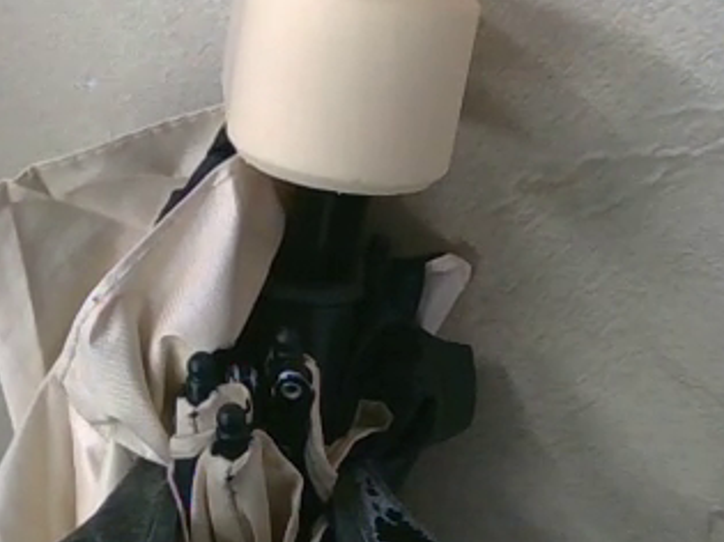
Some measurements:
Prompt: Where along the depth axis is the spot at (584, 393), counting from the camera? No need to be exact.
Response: 15 centimeters

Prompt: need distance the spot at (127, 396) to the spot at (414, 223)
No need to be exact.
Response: 5 centimeters

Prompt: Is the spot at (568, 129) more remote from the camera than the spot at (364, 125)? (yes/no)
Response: yes

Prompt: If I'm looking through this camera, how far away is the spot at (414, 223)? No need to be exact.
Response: 16 centimeters

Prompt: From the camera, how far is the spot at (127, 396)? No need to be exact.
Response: 13 centimeters

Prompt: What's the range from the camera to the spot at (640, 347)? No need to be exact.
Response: 14 centimeters

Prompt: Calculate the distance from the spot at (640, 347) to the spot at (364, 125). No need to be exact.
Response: 5 centimeters

